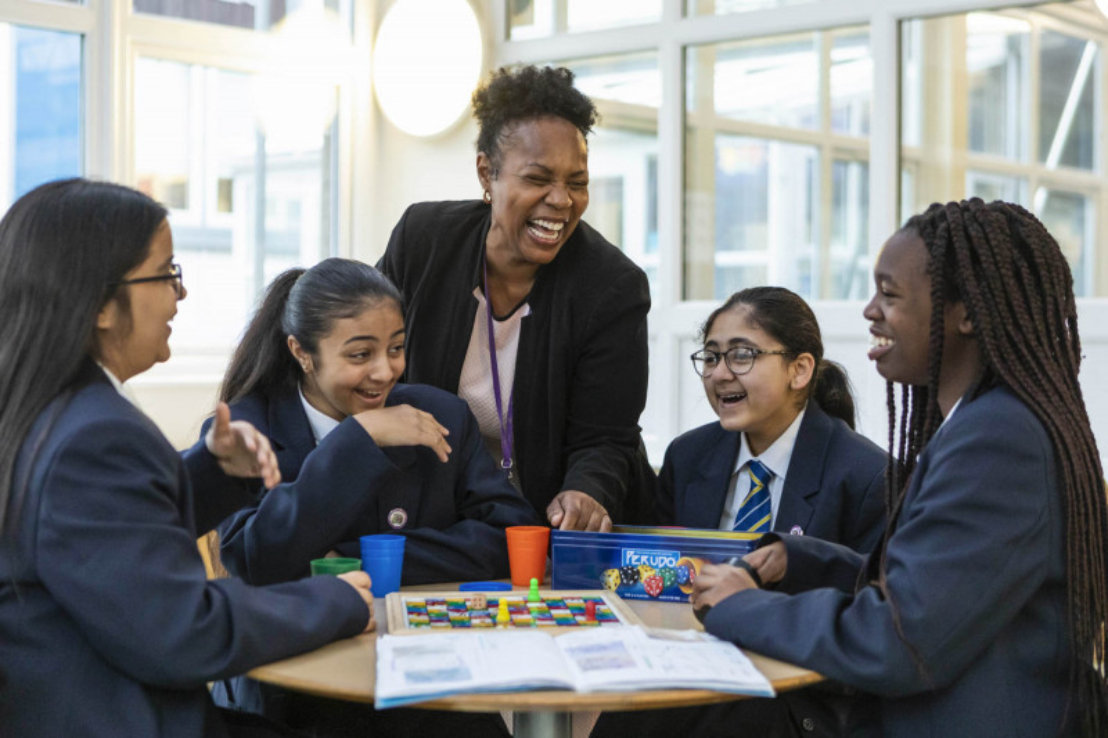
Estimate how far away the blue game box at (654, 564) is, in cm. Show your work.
Edge pixels: (550, 543), (752, 550)
Actual span ≈ 36.8 cm
Apparent span = √((752 − 550)² + (550 − 543)²) = 202 px
Focal length ≈ 1230 px
Depth = focal length × actual span / apparent span = 1230 × 36.8 / 202 = 224.1 cm
